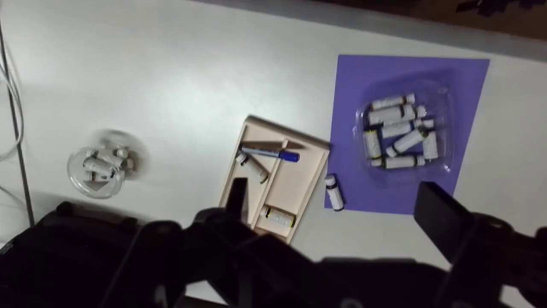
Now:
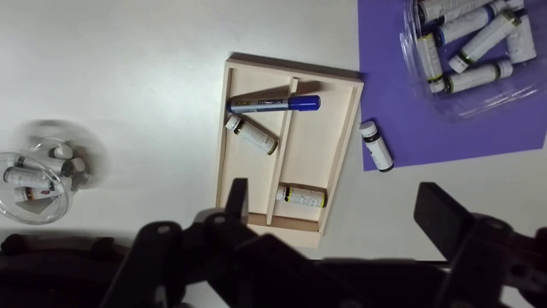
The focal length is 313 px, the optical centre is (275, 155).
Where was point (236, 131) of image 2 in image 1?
[242, 164]
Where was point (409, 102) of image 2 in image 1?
[359, 168]
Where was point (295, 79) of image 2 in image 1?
[286, 140]
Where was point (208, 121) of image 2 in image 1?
[225, 153]
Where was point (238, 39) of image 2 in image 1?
[255, 105]
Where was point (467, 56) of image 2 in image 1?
[396, 148]
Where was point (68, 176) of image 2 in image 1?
[122, 170]
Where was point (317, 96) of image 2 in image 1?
[298, 154]
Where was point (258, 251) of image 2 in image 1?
on the gripper
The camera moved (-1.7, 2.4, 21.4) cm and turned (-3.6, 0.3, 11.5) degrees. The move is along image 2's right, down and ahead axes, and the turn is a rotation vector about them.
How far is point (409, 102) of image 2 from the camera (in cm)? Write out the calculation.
In image 1: (359, 168)
Lens distortion: small
Corrected for the turn = (359, 168) rotated by (3.6, -0.3, -11.5) degrees = (356, 132)
Shift in x = 356 − 409 = -53 px
Pixels from centre = 356 − 275 = 81 px
Depth = (focal length × move right − pixels from centre × move ahead) / shift = (313 × (-1.7) − 81 × 21.4) / (-53) = (-532.1 − 1733.4) / (-53) = -2265.5 / (-53) = 42.7 cm
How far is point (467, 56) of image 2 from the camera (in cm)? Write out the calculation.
In image 1: (396, 148)
Lens distortion: small
Corrected for the turn = (396, 148) rotated by (3.6, -0.3, -11.5) degrees = (389, 104)
Shift in x = 389 − 467 = -78 px
Pixels from centre = 389 − 275 = 114 px
Depth = (focal length × move right − pixels from centre × move ahead) / shift = (313 × (-1.7) − 114 × 21.4) / (-78) = (-532.1 − 2439.6) / (-78) = -2971.7 / (-78) = 38.1 cm
